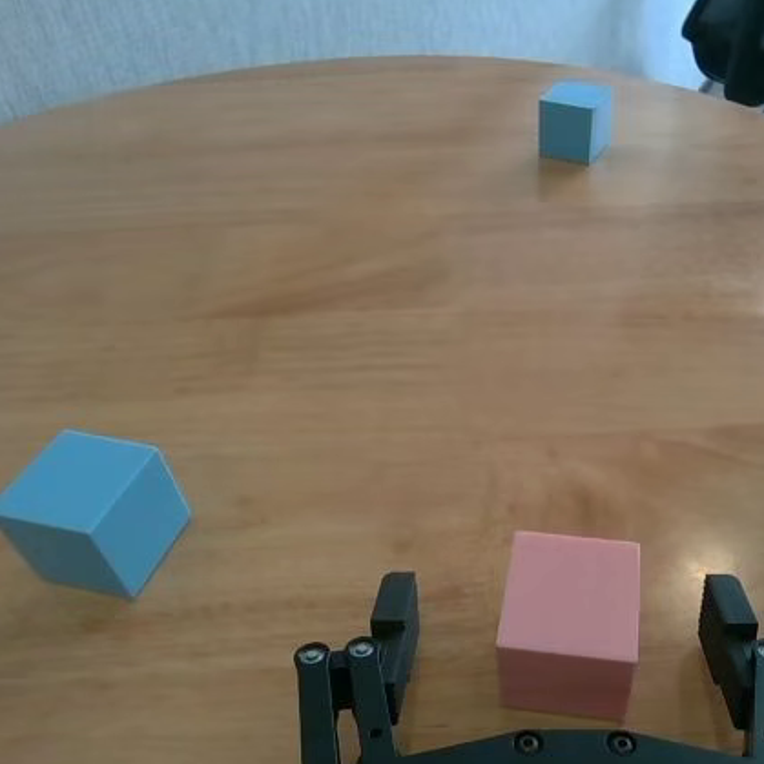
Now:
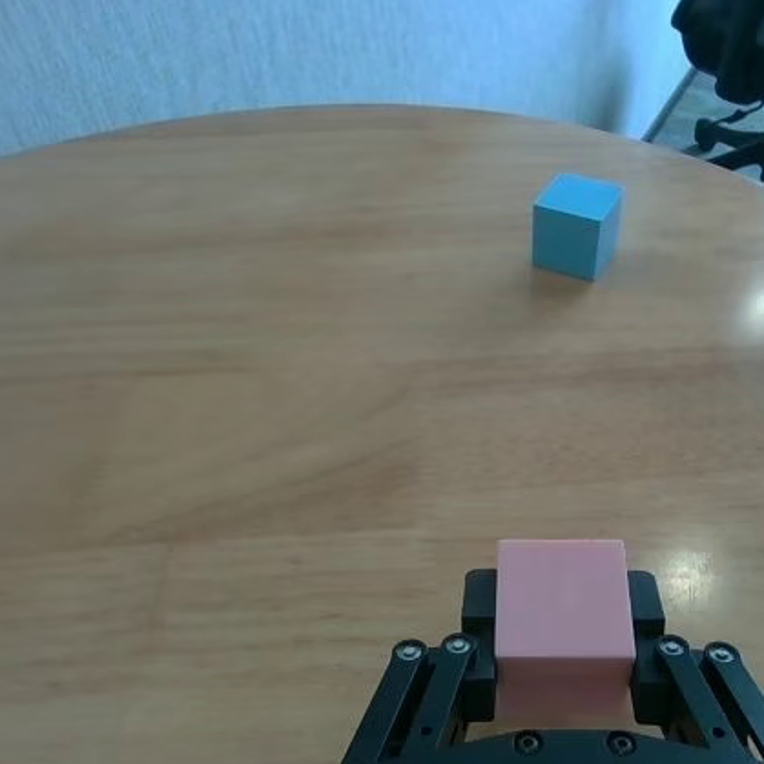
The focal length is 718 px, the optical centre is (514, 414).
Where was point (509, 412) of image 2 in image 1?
[519, 243]
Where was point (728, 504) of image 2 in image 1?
[688, 293]
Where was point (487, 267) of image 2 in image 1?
[503, 157]
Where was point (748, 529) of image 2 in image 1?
[703, 307]
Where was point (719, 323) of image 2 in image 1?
[690, 189]
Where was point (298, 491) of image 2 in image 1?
[356, 288]
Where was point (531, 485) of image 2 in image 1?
[535, 283]
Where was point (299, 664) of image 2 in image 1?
[361, 379]
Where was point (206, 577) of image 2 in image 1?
[290, 334]
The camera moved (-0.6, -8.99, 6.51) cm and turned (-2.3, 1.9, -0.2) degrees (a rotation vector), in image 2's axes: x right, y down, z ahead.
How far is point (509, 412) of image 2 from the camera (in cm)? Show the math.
Same point in image 1: (519, 243)
Lens distortion: small
With the camera's turn undone = (519, 243) rotated by (2.3, -1.9, 0.2) degrees = (496, 212)
Disparity in y = 212 - 412 = -200 px
Pixels from centre = 212 - 414 = -202 px
Depth = (focal length × move down - pixels from centre × move ahead) / disparity = (718 × (-8.99) - (-202) × 6.51) / (-200) = (-6454.82 - (-1315.02)) / (-200) = -5139.8 / (-200) = 25.7 cm
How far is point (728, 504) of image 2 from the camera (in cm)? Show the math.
Same point in image 1: (688, 293)
Lens distortion: small
With the camera's turn undone = (688, 293) rotated by (2.3, -1.9, 0.2) degrees = (665, 265)
Disparity in y = 265 - 504 = -239 px
Pixels from centre = 265 - 414 = -149 px
Depth = (focal length × move down - pixels from centre × move ahead) / disparity = (718 × (-8.99) - (-149) × 6.51) / (-239) = (-6454.82 - (-969.99)) / (-239) = -5484.83 / (-239) = 22.9 cm
